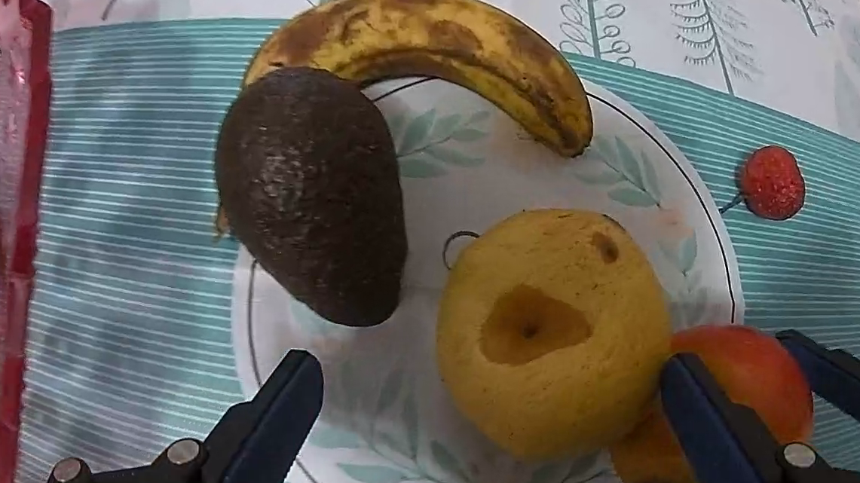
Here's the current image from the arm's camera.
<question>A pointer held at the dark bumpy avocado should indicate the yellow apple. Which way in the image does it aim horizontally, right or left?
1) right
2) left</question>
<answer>1</answer>
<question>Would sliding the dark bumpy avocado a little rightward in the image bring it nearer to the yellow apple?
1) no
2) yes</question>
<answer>2</answer>
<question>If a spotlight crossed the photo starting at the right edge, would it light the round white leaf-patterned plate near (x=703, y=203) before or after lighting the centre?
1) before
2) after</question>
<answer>1</answer>
